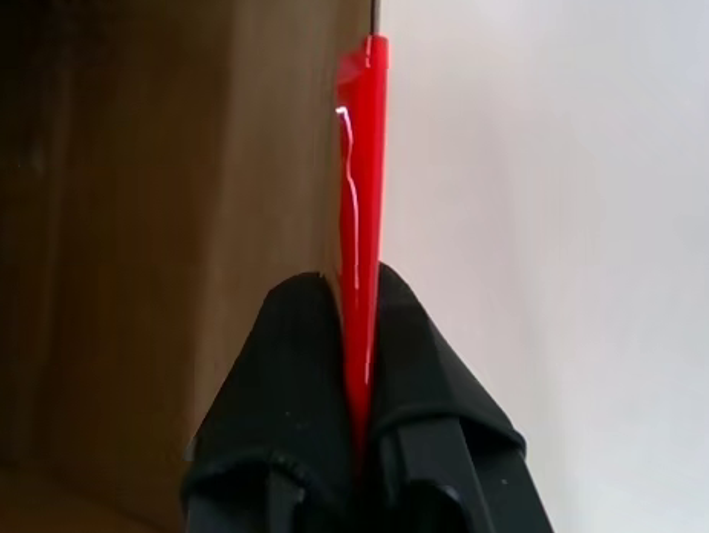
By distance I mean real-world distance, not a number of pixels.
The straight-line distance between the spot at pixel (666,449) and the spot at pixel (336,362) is 15 centimetres.
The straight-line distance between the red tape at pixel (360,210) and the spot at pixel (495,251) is 12 centimetres.
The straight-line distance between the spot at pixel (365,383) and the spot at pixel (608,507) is 15 centimetres.
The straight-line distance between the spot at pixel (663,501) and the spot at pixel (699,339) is 5 centimetres.
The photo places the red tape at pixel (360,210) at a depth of 7 centimetres.
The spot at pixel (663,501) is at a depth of 18 centimetres.
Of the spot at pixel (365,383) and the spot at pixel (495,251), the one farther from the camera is the spot at pixel (495,251).
